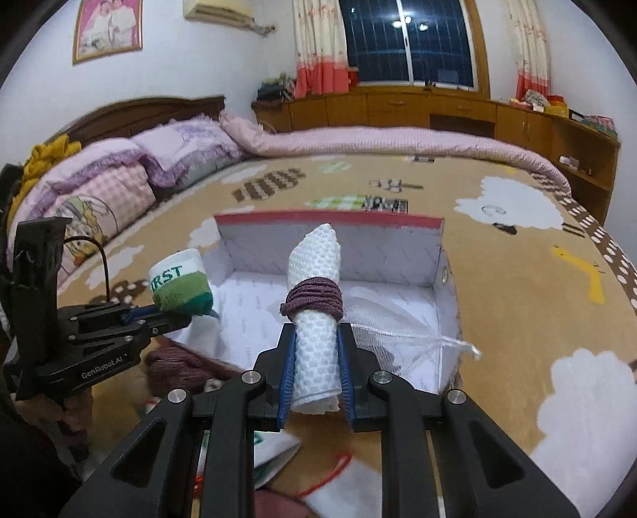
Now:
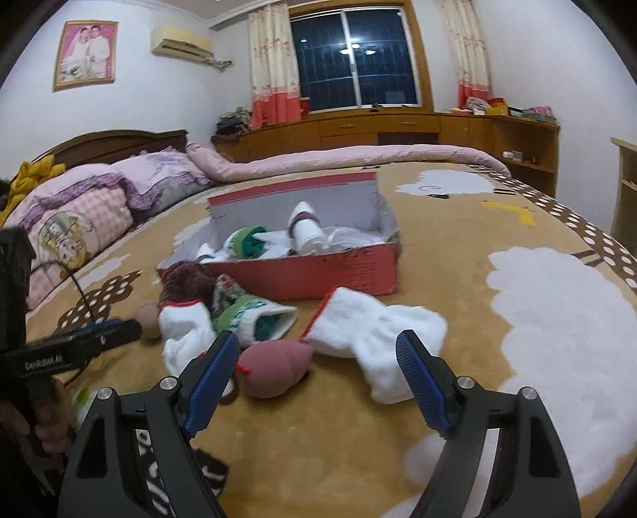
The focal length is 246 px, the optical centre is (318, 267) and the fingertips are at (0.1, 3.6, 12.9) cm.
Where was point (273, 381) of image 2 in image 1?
out of view
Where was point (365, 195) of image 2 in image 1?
[422, 245]
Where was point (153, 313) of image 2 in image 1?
[142, 394]
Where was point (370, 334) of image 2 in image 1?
out of view
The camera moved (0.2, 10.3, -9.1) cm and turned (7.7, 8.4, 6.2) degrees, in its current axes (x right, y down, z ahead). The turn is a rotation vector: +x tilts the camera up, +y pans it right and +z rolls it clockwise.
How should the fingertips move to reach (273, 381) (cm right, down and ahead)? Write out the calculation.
Match in image 1: out of view, so can't triangulate
Depth ≈ 13.7 cm
Right of the camera ≈ -2.7 cm
Down from the camera ≈ 6.9 cm
From the fingertips = (right, down, depth) - fingertips = (-2.7, 6.9, 13.7) - (0.1, 3.6, 12.9) = (-2.8, 3.3, 0.8) cm
Is that point where the fingertips would close? no
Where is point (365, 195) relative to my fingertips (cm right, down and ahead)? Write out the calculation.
Match in image 1: (422, 245)
Lens distortion: small
With the camera's turn undone = (422, 245) rotated by (-7.7, -8.4, -6.2) degrees = (380, 270)
Disparity in y = 270 - 195 = 75 px
Pixels from centre = 270 - 267 = 3 px
Depth = (focal length · move down - pixels from centre · move ahead) / disparity = (246 · 10.3 - 3 · (-9.1)) / 75 = (2533.8 - (-27.3)) / 75 = 2561.1 / 75 = 34.1 cm
Right of the camera ≈ 6.8 cm
Down from the camera ≈ -10.4 cm
From the fingertips = (right, down, depth) - fingertips = (6.8, -10.4, 34.1) - (0.1, 3.6, 12.9) = (6.7, -14.0, 21.2) cm
Is that point where the fingertips would close? no
